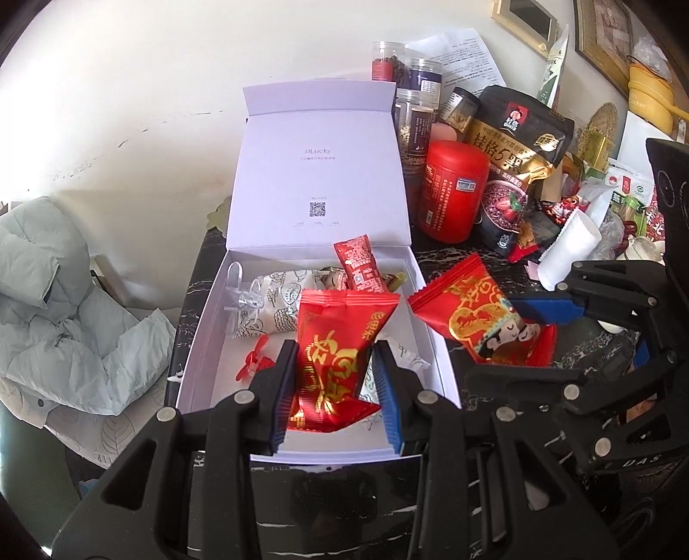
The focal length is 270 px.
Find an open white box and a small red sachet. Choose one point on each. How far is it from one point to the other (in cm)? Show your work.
Open white box: at (437, 345), depth ≈ 22.3 cm
Small red sachet: at (360, 263), depth ≈ 27.0 cm
Gap in the image plane ≈ 10.2 cm
Depth gap = 27.0 − 22.3 = 4.7 cm
Straight-line distance = √(gap in the image plane² + depth gap²) = √(10.2² + 4.7²) = 11.2 cm
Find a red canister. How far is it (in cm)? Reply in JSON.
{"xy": [454, 190], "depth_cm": 34.0}
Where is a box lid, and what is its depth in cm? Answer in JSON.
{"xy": [319, 172], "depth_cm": 32.2}
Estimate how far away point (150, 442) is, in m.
0.049
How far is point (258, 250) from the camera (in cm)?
30.5
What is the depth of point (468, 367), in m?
0.253
